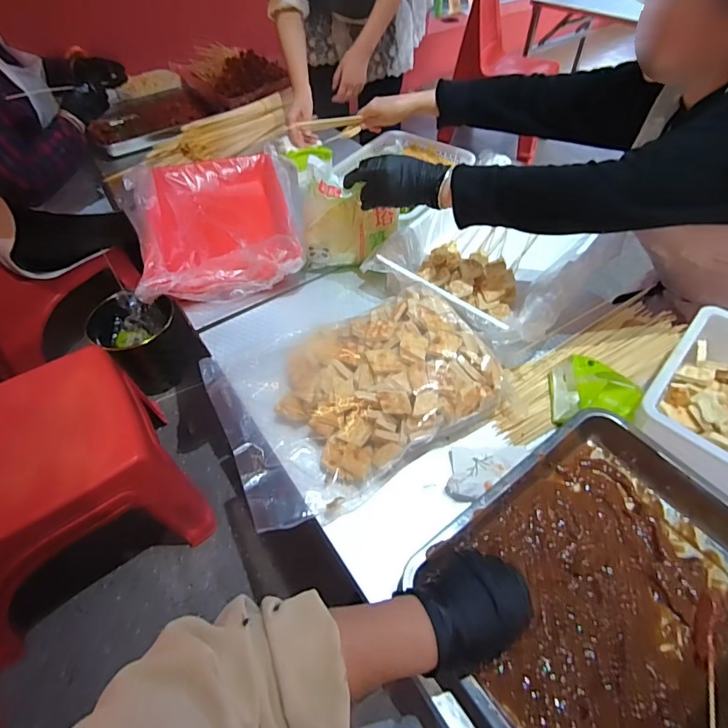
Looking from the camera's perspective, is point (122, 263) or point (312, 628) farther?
point (122, 263)

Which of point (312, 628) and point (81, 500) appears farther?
point (81, 500)

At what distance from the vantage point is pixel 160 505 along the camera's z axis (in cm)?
90.5

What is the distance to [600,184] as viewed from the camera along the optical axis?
1.880 feet

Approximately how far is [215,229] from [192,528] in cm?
64.3

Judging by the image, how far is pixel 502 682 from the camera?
0.469 meters

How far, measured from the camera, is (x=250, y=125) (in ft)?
3.624

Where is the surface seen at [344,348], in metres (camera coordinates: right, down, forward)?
(-0.030, -0.025, 0.620)

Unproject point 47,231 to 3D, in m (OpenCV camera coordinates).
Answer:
(-0.792, -0.335, 1.063)

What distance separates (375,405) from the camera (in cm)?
57.1

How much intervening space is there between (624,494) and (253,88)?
1.344m

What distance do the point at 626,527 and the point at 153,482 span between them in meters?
0.766

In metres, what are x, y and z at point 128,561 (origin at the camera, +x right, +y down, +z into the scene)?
(-0.537, 0.437, 1.057)

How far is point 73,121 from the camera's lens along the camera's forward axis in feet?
3.119

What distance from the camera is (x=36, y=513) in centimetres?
76.2

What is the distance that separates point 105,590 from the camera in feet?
3.350

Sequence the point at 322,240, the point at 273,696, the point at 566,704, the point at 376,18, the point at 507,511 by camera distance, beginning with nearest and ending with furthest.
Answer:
1. the point at 273,696
2. the point at 566,704
3. the point at 507,511
4. the point at 322,240
5. the point at 376,18

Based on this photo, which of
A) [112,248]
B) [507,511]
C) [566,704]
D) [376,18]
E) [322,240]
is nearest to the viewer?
[566,704]

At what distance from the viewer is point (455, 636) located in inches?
14.77

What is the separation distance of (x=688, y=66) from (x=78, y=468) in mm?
1163

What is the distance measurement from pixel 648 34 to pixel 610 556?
743 millimetres

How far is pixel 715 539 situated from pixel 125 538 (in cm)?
105.4

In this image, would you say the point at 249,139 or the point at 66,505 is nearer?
the point at 66,505
